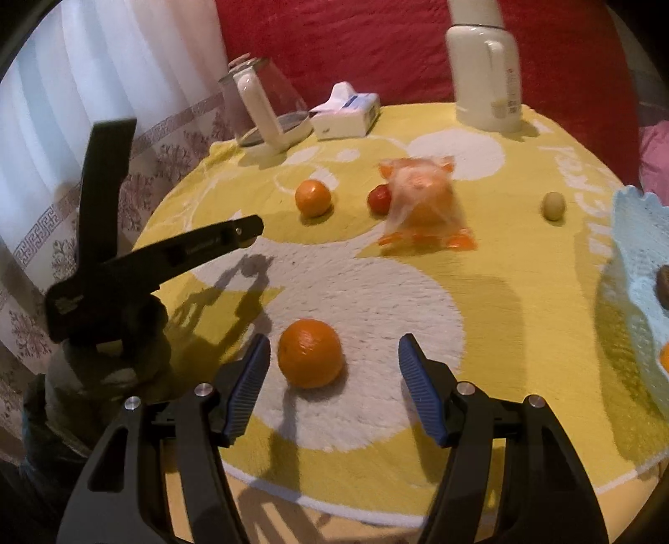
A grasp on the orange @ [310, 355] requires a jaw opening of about 35mm.
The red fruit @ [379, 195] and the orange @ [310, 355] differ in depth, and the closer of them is the orange.
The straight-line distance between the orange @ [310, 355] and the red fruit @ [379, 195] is 155mm.
